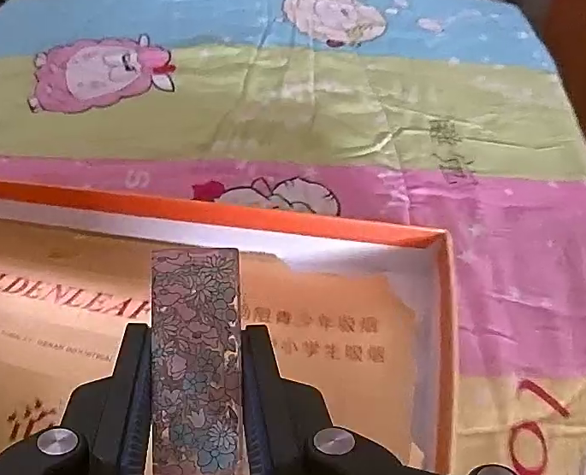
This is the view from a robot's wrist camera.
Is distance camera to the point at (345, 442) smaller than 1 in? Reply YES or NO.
NO.

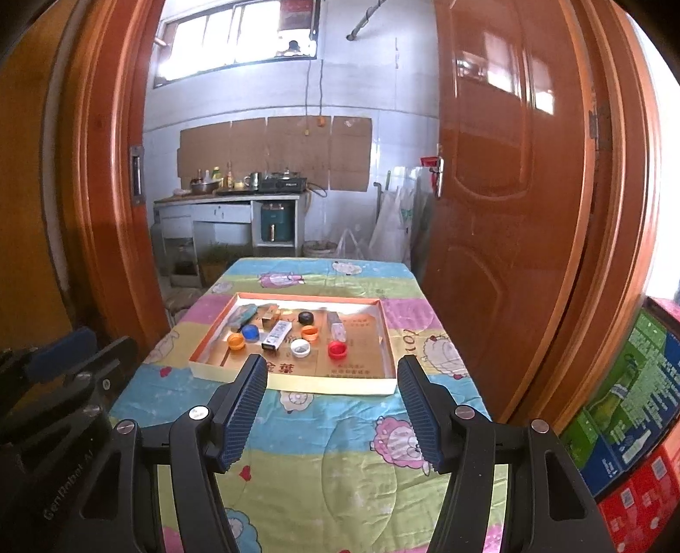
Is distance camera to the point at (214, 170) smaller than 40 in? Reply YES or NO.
NO.

